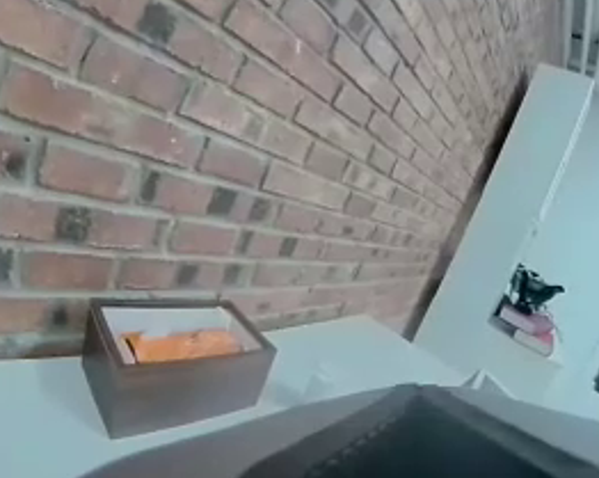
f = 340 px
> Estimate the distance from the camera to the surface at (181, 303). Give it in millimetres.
538mm
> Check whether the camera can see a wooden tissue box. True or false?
true
